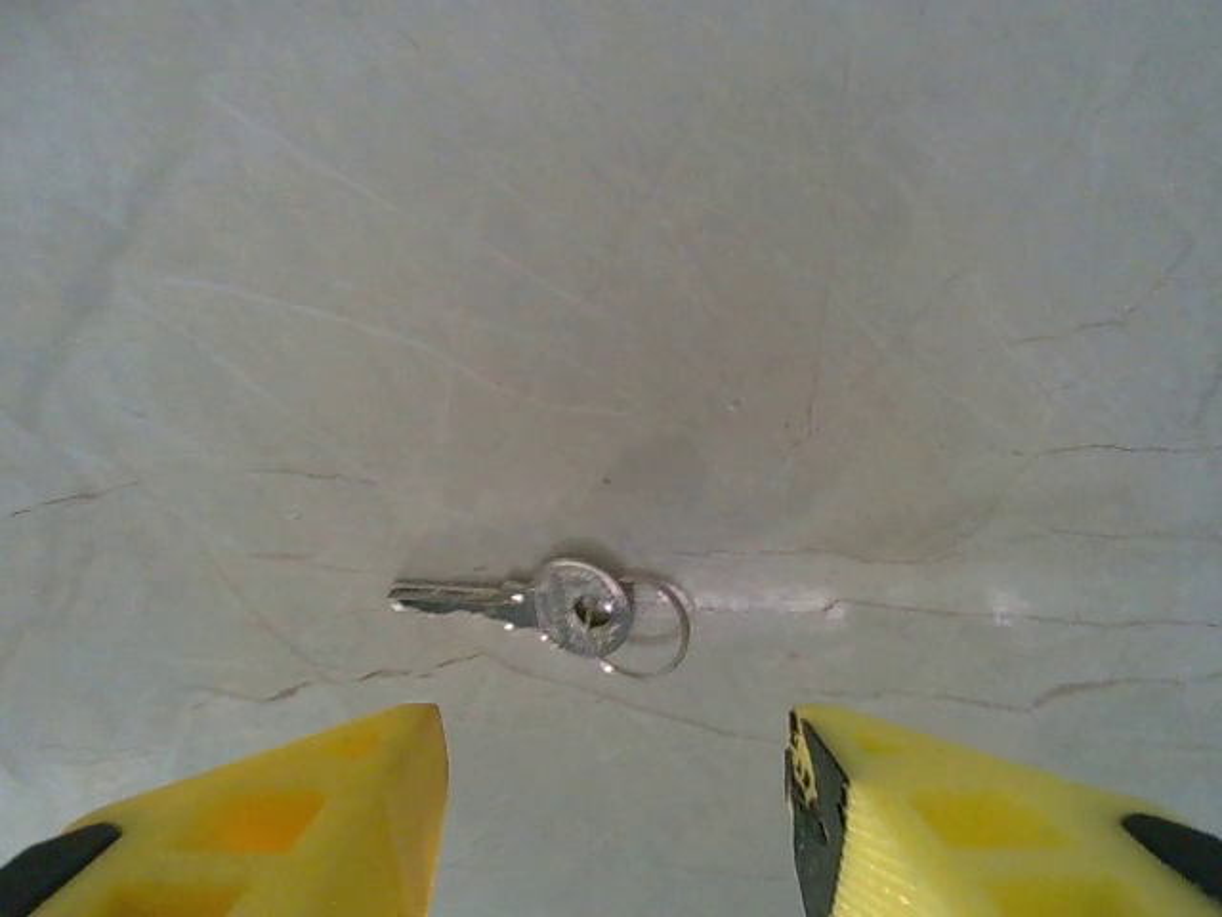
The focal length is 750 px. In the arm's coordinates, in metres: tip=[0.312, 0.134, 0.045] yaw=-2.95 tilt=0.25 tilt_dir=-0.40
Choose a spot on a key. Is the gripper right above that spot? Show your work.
Key: at (554, 610)
Where the gripper would land: (654, 612)
Gap right in the image ≈ -0.017 m
Gap up in the image ≈ -0.002 m
Image right, in the arm's axes = (cos(yaw), sin(yaw)) = (cos(-2.95), sin(-2.95)) = (-0.982, -0.190)
Image up, in the arm's axes = (-sin(yaw), cos(yaw)) = (0.190, -0.982)
Move = gap right × image right + gap up × image up = -0.017 × (-0.982, -0.190) + (-0.002) × (0.190, -0.982) = (0.016, 0.005) m
Target = tip + move = (0.312, 0.134) + (0.016, 0.005) = (0.328, 0.139) m
Distance to move = √(0.016² + 0.005²) = 0.017 m
Lined up (within 0.02 m)? 0.017 < 0.02, so yes
